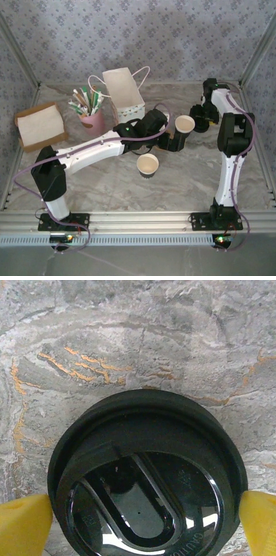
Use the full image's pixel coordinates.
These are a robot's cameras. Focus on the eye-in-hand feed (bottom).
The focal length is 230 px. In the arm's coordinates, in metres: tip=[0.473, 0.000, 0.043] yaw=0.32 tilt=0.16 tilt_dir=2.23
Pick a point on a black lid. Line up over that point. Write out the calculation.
Black lid: at (145, 481)
Where the gripper would land: (146, 503)
Gap right in the picture ≈ 0.000 m
Gap up in the picture ≈ 0.016 m
Picture right, in the arm's axes = (cos(yaw), sin(yaw)) = (cos(0.32), sin(0.32)) = (0.949, 0.315)
Picture up, in the arm's axes = (-sin(yaw), cos(yaw)) = (-0.315, 0.949)
Move = gap right × picture right + gap up × picture up = 0.000 × (0.949, 0.315) + 0.016 × (-0.315, 0.949) = (-0.005, 0.015) m
Target = tip + move = (0.473, 0.000) + (-0.005, 0.015) = (0.468, 0.015) m
Length of the move = √((-0.005)² + 0.015²) = 0.016 m
Lined up before the move (within 0.02 m)? 0.016 < 0.02, so yes
